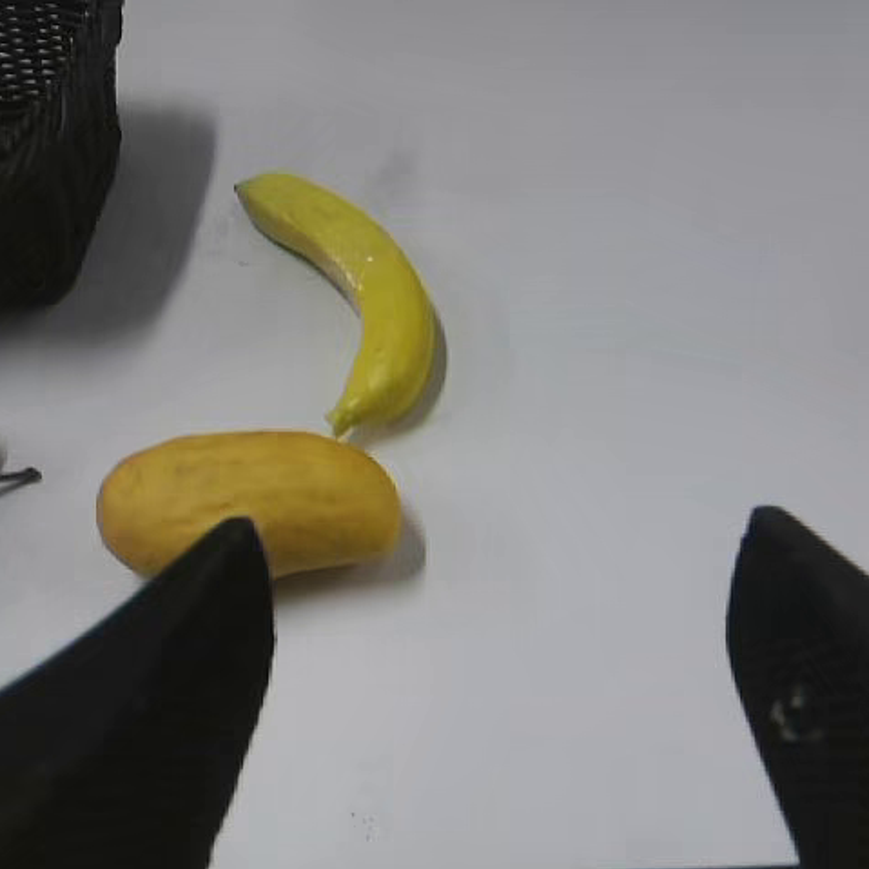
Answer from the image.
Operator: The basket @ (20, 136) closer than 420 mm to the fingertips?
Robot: yes
